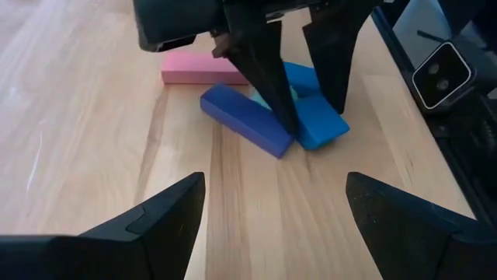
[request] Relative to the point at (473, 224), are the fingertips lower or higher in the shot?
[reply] higher
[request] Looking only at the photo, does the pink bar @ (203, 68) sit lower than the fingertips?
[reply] no
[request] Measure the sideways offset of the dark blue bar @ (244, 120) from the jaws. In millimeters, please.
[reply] left by 15 mm
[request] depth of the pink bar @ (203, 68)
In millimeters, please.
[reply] approximately 217 mm
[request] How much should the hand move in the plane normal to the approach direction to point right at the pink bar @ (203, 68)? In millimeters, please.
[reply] left by 51 mm; up by 41 mm
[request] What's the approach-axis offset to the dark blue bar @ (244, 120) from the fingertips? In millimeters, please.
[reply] approximately 87 mm
